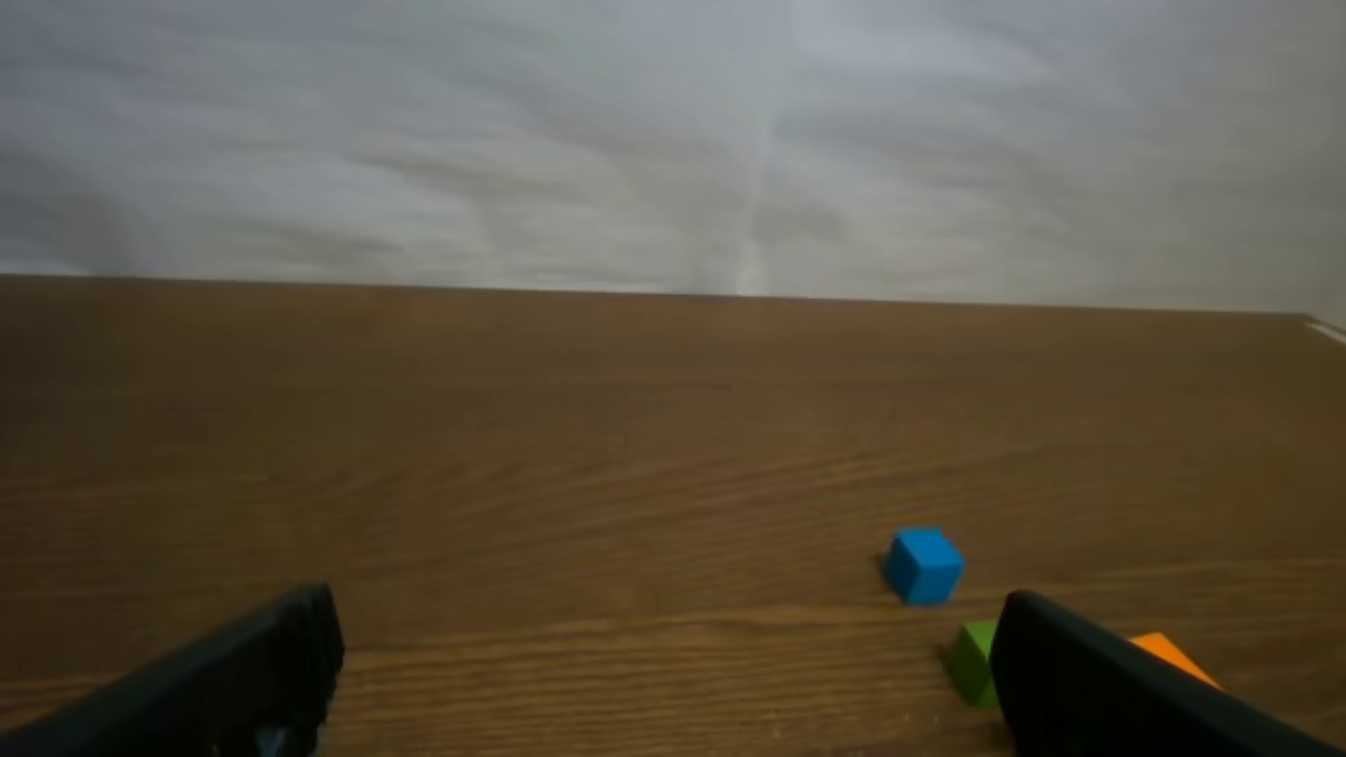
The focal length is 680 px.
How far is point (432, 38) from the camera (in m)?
0.518
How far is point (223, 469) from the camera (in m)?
0.373
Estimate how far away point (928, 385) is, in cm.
56.9
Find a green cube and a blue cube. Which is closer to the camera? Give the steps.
Green cube: pixel (970, 652), depth ≈ 30.7 cm
Blue cube: pixel (922, 566), depth ≈ 34.3 cm
Comparison: 30.7 < 34.3
Closer to the camera: green cube
